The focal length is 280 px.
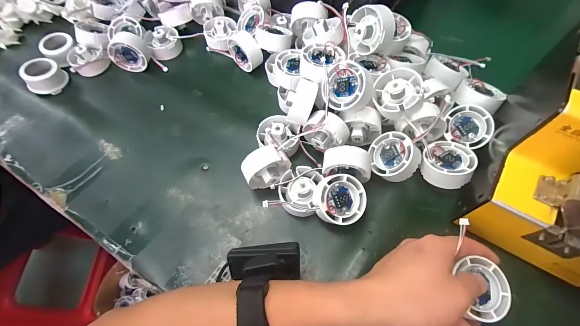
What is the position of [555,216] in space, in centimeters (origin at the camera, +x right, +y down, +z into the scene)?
(22.2, 4.5, 23.4)

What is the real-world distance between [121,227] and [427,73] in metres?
0.436

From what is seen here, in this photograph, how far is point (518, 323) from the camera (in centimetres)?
26.7

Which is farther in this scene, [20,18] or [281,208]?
[20,18]

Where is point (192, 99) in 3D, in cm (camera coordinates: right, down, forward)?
(-14.5, -9.5, 41.8)

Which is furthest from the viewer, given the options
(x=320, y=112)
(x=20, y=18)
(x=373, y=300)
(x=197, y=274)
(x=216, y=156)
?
(x=20, y=18)

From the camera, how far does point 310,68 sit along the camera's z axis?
0.358 meters

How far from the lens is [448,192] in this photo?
321mm

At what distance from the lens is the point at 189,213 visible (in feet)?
1.088

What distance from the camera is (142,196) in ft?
1.112

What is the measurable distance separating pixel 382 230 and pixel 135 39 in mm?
436

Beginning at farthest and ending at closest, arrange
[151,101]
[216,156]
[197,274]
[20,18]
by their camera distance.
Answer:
[20,18] → [151,101] → [216,156] → [197,274]

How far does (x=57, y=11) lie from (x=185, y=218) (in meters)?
0.481

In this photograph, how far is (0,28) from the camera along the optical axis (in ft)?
1.624

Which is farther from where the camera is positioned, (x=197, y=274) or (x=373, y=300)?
(x=197, y=274)

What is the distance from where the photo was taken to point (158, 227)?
1.069 feet

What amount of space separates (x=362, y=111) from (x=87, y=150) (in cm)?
38.5

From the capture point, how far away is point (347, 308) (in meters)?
0.209

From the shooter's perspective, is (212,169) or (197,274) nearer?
(197,274)

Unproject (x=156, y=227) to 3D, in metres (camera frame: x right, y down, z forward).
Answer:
(-0.155, 0.075, 0.326)

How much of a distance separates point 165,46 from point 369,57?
31.9 centimetres

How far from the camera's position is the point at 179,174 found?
1.149 feet

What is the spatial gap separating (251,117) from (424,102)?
227 mm
